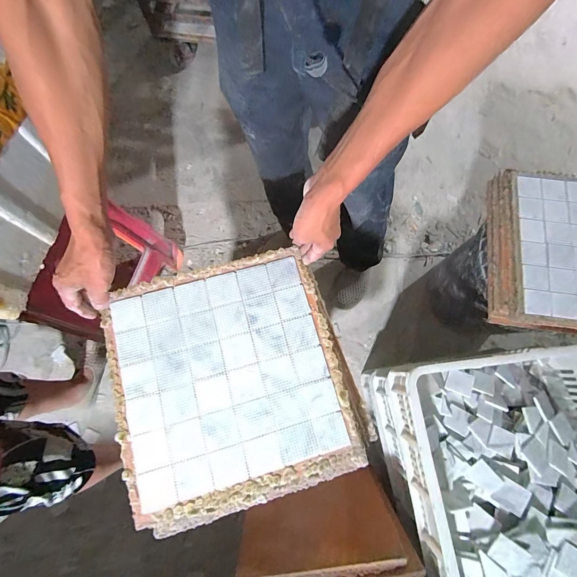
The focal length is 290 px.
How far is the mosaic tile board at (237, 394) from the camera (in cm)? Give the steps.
Opposite edges: (116, 436), (344, 361)
Real size ≈ 36.3 cm
Size in the image = √((344 - 116)² + (436 - 361)²) = 240 px
Distance = focal length × real size / size in the image = 290 × 36.3 / 240 = 43.9 cm
